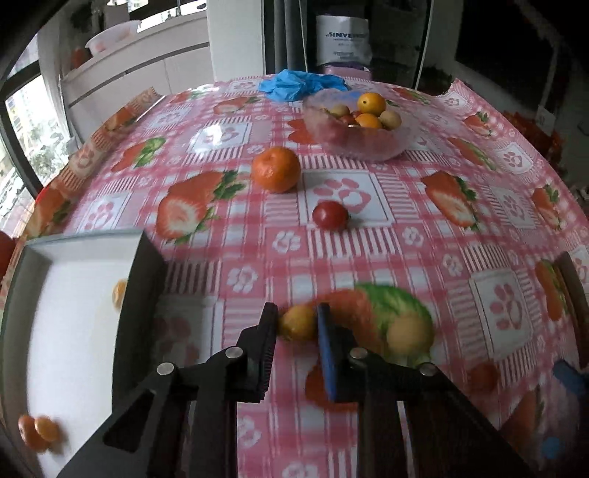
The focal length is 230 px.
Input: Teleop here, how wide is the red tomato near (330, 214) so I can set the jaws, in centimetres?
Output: Around 2.5 cm
